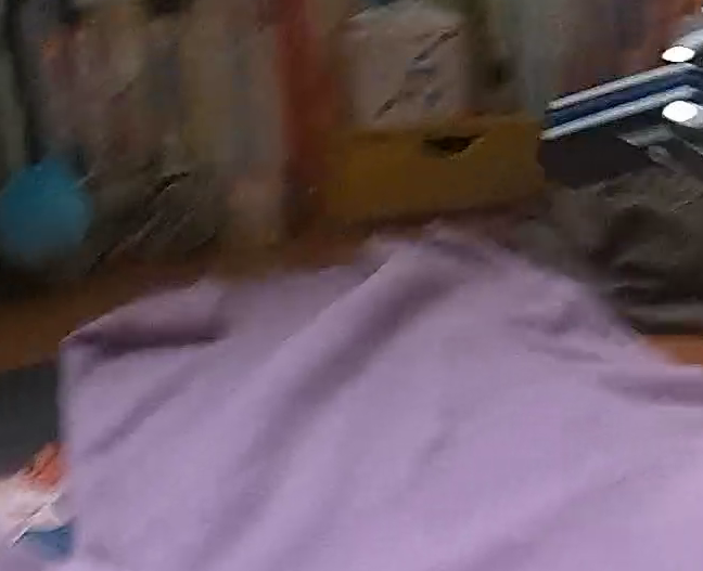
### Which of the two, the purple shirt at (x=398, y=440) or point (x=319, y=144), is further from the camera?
point (x=319, y=144)

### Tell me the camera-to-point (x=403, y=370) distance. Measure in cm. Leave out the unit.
43.8

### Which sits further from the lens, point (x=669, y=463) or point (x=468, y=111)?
point (x=468, y=111)

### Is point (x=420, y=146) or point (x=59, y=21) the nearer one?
point (x=59, y=21)

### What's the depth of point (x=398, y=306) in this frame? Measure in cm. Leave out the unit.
50.5

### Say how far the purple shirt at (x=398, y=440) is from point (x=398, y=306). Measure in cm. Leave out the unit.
14.8

